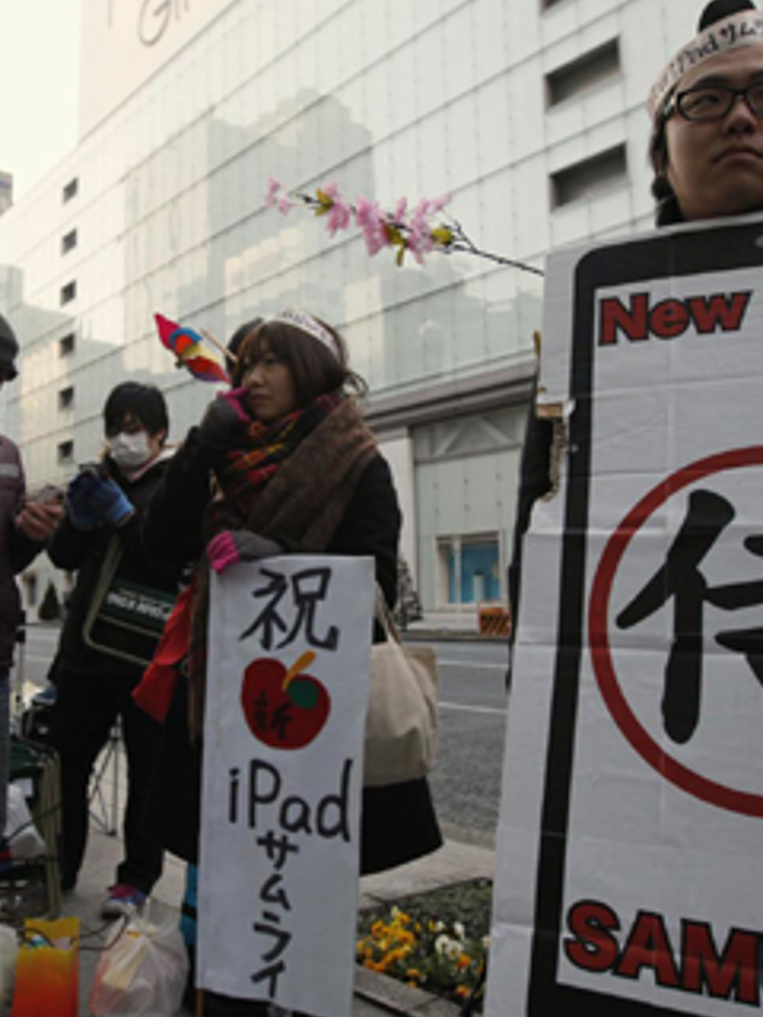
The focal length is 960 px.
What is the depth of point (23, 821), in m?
3.500
